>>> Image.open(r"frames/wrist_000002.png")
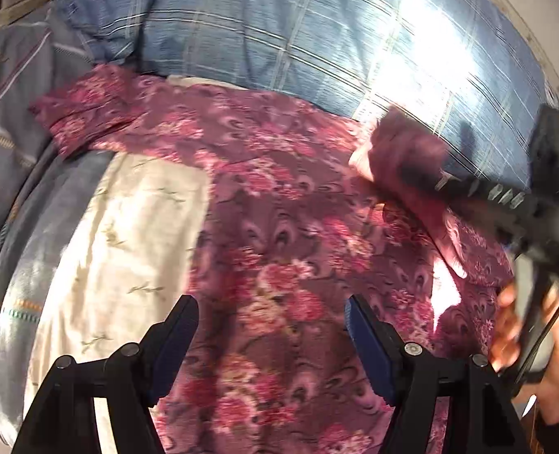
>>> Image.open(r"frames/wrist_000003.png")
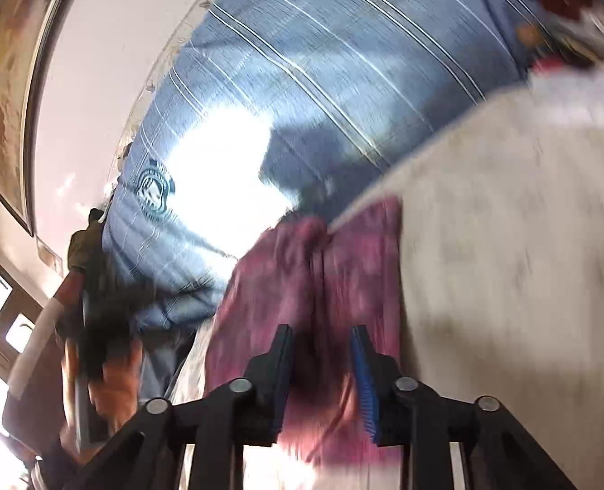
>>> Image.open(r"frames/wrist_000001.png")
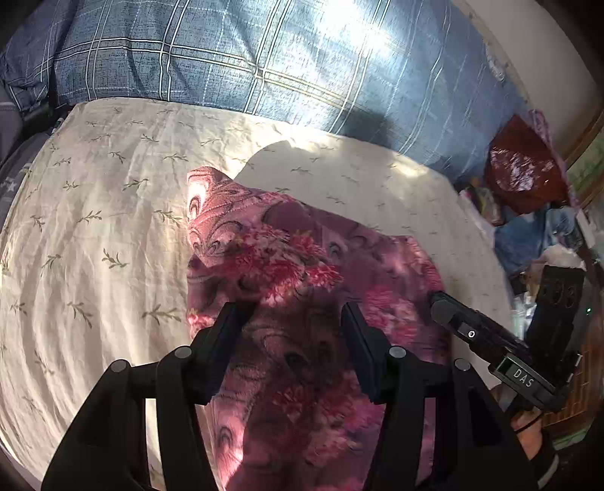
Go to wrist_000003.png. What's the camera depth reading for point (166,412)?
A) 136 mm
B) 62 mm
B
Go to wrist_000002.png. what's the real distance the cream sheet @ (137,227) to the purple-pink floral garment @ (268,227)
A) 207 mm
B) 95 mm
B
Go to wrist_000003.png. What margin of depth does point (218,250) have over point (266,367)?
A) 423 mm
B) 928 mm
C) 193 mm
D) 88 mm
A
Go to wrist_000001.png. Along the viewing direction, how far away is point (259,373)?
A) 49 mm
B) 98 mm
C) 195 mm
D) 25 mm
B
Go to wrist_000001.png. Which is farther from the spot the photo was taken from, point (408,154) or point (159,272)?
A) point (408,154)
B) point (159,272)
A
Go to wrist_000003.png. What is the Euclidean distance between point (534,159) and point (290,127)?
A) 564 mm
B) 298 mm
B
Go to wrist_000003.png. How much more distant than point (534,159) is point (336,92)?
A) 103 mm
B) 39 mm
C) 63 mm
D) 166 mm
D
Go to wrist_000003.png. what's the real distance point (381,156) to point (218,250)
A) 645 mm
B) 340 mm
B
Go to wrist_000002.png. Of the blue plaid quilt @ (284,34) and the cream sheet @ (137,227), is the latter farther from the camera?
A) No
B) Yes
A
